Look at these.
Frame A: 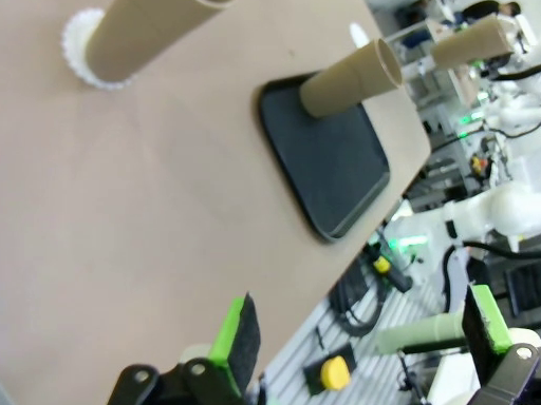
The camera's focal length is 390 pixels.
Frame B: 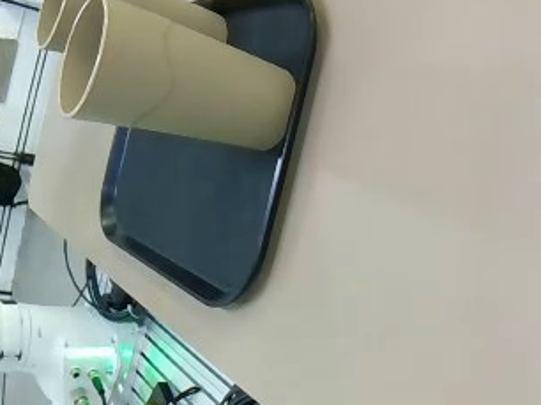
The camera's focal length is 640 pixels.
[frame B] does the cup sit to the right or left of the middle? left
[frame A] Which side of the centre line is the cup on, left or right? right
